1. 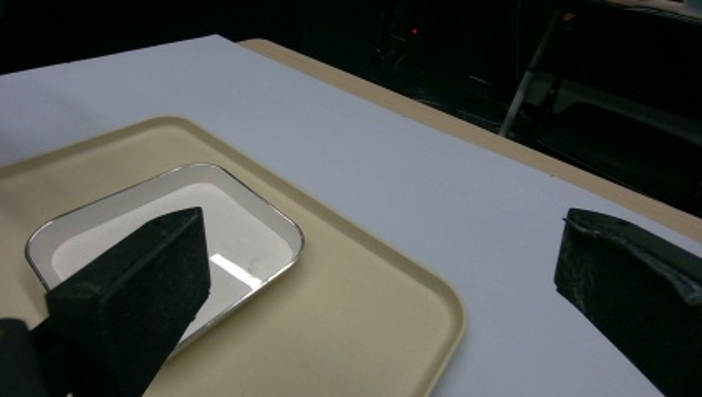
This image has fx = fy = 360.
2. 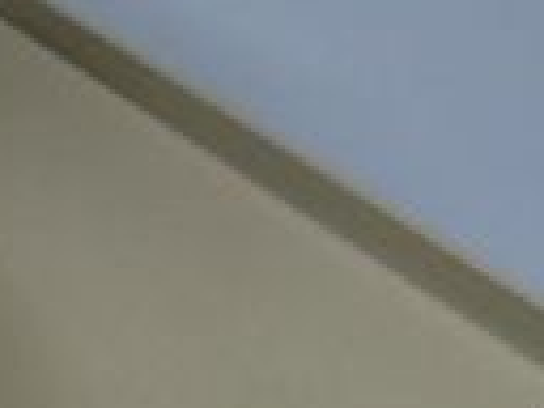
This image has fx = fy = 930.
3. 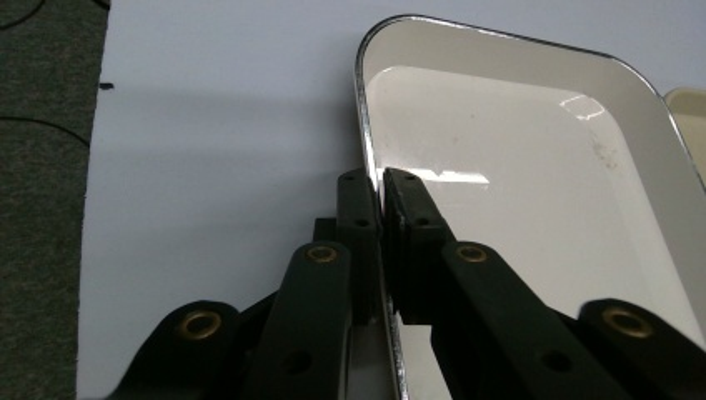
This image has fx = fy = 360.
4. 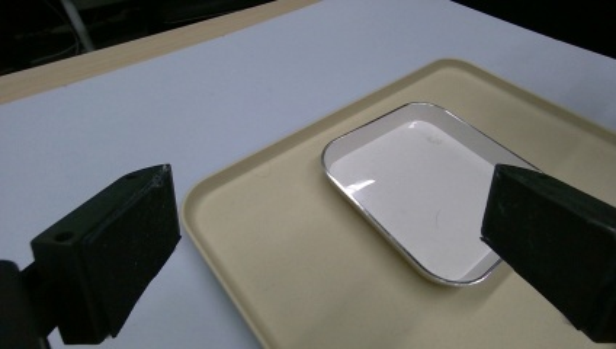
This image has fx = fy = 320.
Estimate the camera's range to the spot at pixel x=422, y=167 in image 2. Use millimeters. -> 286 mm.
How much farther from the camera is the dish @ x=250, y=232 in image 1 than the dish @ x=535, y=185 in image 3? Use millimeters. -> 156 mm.
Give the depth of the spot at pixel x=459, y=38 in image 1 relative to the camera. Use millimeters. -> 1950 mm.
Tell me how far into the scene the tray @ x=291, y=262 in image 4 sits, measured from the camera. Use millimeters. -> 219 mm.
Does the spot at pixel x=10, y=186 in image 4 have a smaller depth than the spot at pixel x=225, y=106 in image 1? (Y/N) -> Y.
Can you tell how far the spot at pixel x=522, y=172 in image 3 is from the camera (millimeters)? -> 143 mm.
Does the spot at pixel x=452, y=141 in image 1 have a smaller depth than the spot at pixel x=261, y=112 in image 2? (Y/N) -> N.
